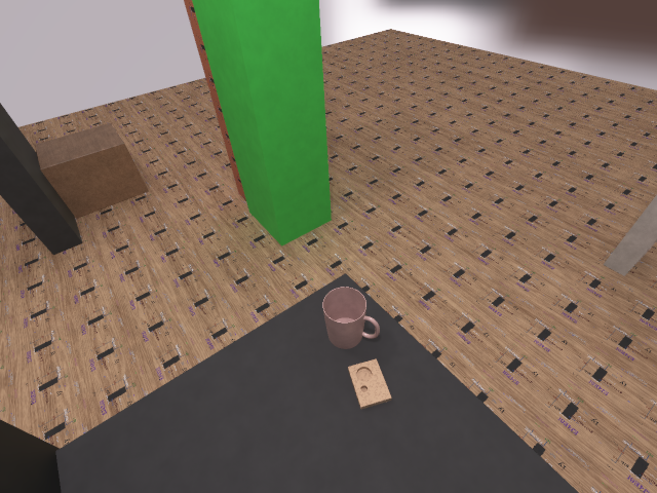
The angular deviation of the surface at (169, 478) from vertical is 90 deg.
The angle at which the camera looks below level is 45 deg.
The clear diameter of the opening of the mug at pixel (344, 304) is 9.5 centimetres.
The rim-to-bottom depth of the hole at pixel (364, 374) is 1.0 centimetres.
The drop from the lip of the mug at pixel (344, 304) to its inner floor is 11.7 centimetres.
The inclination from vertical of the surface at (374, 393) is 90 deg.
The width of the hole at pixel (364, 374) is 3.4 centimetres.
